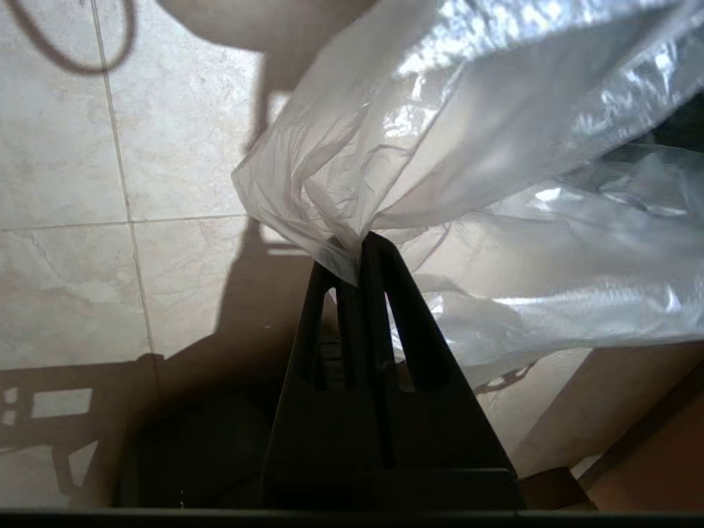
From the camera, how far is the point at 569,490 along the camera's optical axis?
1.354 meters

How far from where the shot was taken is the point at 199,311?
54.8cm

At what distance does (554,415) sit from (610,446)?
40.5 centimetres

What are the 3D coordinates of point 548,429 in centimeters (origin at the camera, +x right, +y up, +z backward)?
(45.0, -38.6, -114.0)

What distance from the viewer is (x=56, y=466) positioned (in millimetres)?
654

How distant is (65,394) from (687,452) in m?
1.329

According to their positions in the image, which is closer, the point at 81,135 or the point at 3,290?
the point at 81,135

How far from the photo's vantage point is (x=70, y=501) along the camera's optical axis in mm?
718

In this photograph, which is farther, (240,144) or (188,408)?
(188,408)

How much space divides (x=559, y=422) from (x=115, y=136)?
43.74 inches

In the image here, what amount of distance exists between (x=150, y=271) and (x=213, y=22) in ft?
0.844

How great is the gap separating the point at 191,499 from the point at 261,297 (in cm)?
23.1

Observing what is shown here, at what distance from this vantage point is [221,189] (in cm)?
45.4

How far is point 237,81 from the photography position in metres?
0.394

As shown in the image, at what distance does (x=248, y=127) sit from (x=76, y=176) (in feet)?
0.516

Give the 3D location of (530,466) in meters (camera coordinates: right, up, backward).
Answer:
(0.460, -0.532, -1.277)

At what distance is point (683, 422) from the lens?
1.180 meters

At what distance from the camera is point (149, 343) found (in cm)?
55.5

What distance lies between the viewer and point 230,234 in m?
0.491

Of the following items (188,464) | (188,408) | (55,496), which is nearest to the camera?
(188,464)

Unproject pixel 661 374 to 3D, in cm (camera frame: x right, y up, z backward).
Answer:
(69.1, -24.9, -112.7)

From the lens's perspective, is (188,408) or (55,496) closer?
(188,408)

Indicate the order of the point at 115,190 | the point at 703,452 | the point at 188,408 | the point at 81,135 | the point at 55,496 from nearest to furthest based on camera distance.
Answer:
1. the point at 81,135
2. the point at 115,190
3. the point at 188,408
4. the point at 55,496
5. the point at 703,452
